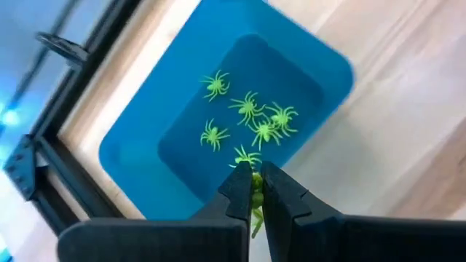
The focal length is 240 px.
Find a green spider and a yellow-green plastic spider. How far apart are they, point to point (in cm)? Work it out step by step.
Green spider: pixel (282, 118), depth: about 22.3 cm
Yellow-green plastic spider: pixel (212, 135), depth: about 24.2 cm
Offset in the image plane: about 6.9 cm
Depth offset = 24.2 - 22.3 = 1.9 cm
Total distance = sqrt(offset in the image plane^2 + depth offset^2) = sqrt(6.9^2 + 1.9^2) = 7.2 cm
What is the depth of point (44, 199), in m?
0.30
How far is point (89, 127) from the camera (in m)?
0.30
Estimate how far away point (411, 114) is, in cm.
19.3
